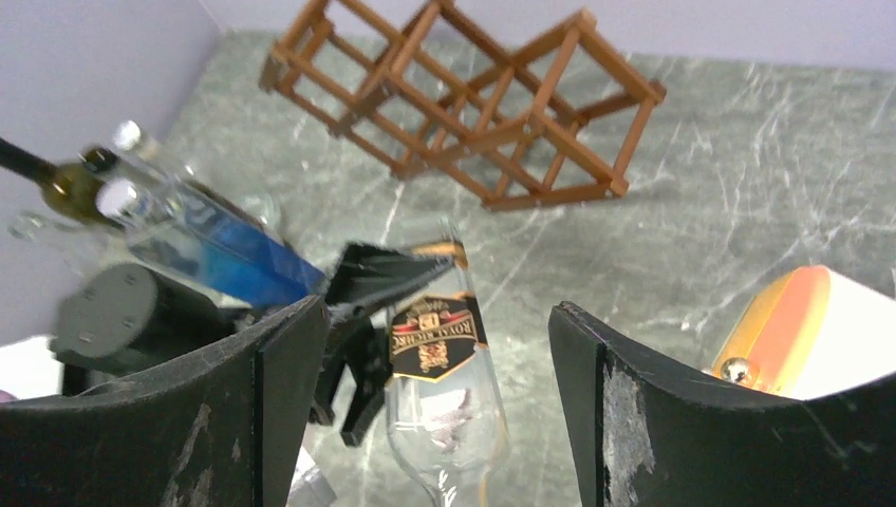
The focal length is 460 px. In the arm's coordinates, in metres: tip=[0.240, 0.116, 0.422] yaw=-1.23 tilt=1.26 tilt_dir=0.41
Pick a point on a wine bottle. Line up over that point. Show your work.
Wine bottle: pixel (446, 421)
Where the gripper would land: (533, 398)
Error right in the image ≈ -0.026 m
Error up in the image ≈ -0.032 m
Image right, in the arm's axes = (cos(yaw), sin(yaw)) = (cos(-1.23), sin(-1.23)) = (0.334, -0.942)
Image up, in the arm's axes = (-sin(yaw), cos(yaw)) = (0.942, 0.334)
Move = error right × image right + error up × image up = -0.026 × (0.334, -0.942) + (-0.032) × (0.942, 0.334) = (-0.039, 0.014) m
Target = tip + move = (0.240, 0.116) + (-0.039, 0.014) = (0.201, 0.130) m
Length of the move = √((-0.039)² + 0.014²) = 0.041 m
Already lined up (within 0.02 m)? 0.041 ≥ 0.02, so no
